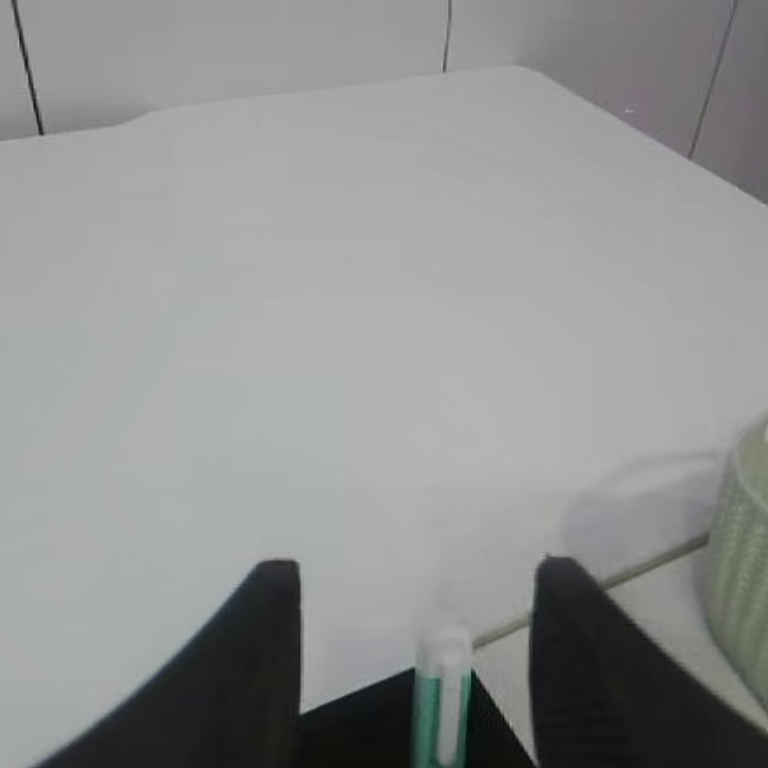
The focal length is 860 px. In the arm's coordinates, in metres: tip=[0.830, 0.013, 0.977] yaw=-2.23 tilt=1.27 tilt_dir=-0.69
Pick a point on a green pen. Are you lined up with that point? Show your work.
Green pen: pixel (436, 740)
Spot straight below the gripper: below the image
Offset right in the image ≈ 0.017 m
Offset up in the image ≈ 0.048 m
Image right, in the arm's axes = (cos(yaw), sin(yaw)) = (cos(-2.23), sin(-2.23)) = (-0.612, -0.790)
Image up, in the arm's axes = (-sin(yaw), cos(yaw)) = (0.790, -0.612)
Move = offset right × image right + offset up × image up = 0.017 × (-0.612, -0.790) + 0.048 × (0.790, -0.612) = (0.028, -0.043) m
New position = tip + move = (0.830, 0.013) + (0.028, -0.043) = (0.858, -0.030) m
Length of the move = √(0.028² + (-0.043)²) = 0.051 m
Lined up (within 0.02 m)? 0.051 ≥ 0.02, so no
